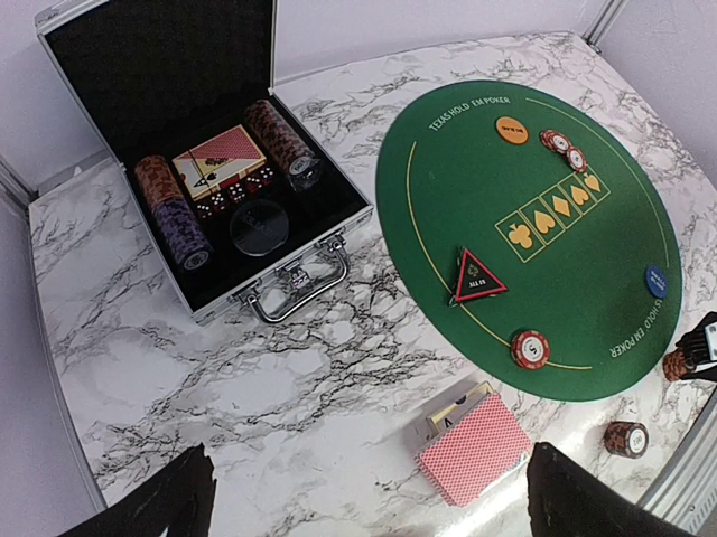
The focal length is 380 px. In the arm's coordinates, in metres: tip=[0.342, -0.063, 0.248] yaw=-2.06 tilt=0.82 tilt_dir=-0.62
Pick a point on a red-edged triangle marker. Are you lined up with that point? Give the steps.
Red-edged triangle marker: at (478, 282)
Spot straight below the gripper: (333, 438)
Error right in the picture ≈ 0.147 m
Error up in the picture ≈ 0.148 m
Picture right, in the arm's axes = (cos(yaw), sin(yaw)) = (cos(-2.06), sin(-2.06)) = (-0.470, -0.883)
Picture up, in the arm's axes = (-sin(yaw), cos(yaw)) = (0.883, -0.470)
Move = error right * picture right + error up * picture up = 0.147 * (-0.470, -0.883) + 0.148 * (0.883, -0.470) = (0.062, -0.199) m
Target = tip + move = (0.342, -0.063) + (0.062, -0.199) = (0.404, -0.262) m
Distance to move = sqrt(0.062^2 + (-0.199)^2) = 0.208 m
Lined up (within 0.02 m)? 0.208 >= 0.02, so no
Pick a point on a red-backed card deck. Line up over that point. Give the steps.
Red-backed card deck: at (484, 446)
Spot straight below the gripper: (333, 438)
Error right in the picture ≈ 0.127 m
Error up in the picture ≈ -0.014 m
Picture right, in the arm's axes = (cos(yaw), sin(yaw)) = (cos(-2.06), sin(-2.06)) = (-0.470, -0.883)
Picture up, in the arm's axes = (-sin(yaw), cos(yaw)) = (0.883, -0.470)
Move = error right * picture right + error up * picture up = 0.127 * (-0.470, -0.883) + (-0.014) * (0.883, -0.470) = (-0.072, -0.106) m
Target = tip + move = (0.342, -0.063) + (-0.072, -0.106) = (0.270, -0.169) m
Distance to move = sqrt((-0.072)^2 + (-0.106)^2) = 0.128 m
Lined up already (within 0.02 m)? 0.128 >= 0.02, so no
